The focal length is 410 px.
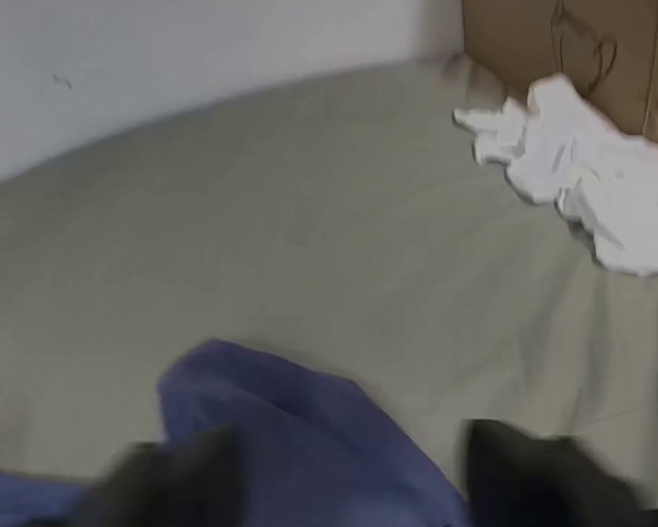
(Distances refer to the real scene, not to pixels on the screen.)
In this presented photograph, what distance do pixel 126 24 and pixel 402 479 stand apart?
0.948 meters

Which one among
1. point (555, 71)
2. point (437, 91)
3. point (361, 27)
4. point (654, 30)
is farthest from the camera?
point (361, 27)

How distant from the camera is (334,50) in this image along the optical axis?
0.812 m

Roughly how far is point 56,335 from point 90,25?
28.56 inches

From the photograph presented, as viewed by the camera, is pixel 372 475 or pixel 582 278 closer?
pixel 372 475

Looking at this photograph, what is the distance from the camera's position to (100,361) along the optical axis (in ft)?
1.093

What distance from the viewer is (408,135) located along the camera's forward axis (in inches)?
20.75

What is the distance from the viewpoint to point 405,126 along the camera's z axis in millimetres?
547

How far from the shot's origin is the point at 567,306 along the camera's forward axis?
27.4 cm

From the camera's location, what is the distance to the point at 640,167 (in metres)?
0.302

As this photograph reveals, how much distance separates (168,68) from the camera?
80.5 cm

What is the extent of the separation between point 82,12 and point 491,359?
99.3 centimetres

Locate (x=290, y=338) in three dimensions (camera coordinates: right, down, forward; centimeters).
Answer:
(-3.0, 5.7, 31.3)

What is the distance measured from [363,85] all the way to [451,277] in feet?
1.709

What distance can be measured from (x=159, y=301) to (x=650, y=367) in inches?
16.24

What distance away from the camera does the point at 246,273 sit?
0.382 meters

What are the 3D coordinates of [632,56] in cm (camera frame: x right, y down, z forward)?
(30.8, -21.1, 30.7)

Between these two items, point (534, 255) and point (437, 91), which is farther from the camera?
point (437, 91)

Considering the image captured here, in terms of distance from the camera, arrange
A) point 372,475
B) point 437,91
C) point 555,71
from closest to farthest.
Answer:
point 372,475, point 555,71, point 437,91

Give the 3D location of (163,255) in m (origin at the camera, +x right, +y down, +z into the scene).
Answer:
(-0.183, -0.008, 0.433)

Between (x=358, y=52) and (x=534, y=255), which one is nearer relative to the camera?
(x=534, y=255)

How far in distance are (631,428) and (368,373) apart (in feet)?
0.587

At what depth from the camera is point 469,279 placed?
31.8 cm
